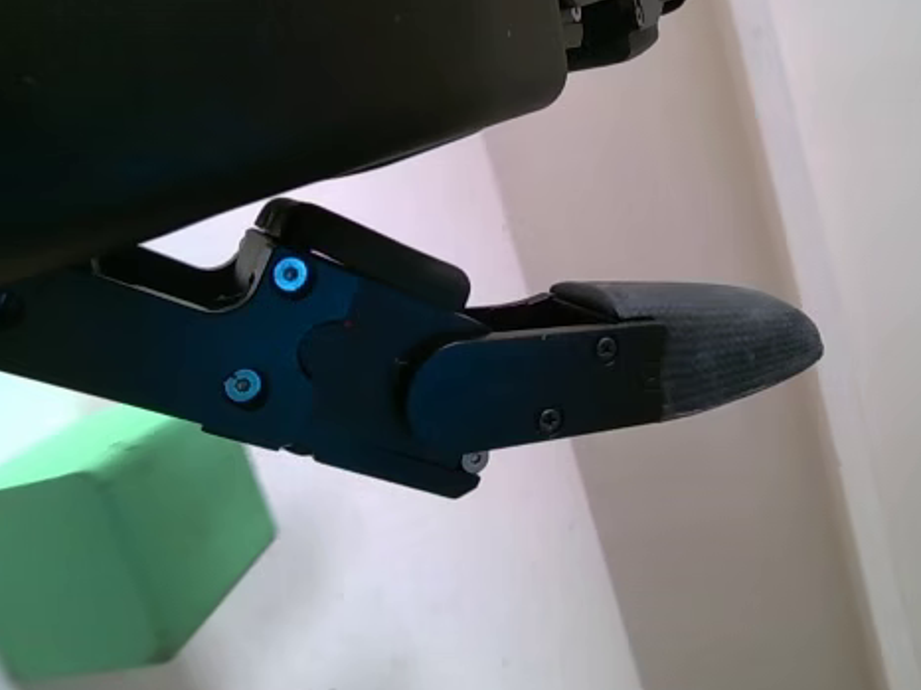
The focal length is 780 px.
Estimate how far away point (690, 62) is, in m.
0.500
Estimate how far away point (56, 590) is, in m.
0.152
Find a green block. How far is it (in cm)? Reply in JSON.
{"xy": [99, 544], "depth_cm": 14.9}
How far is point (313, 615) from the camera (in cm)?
26.5
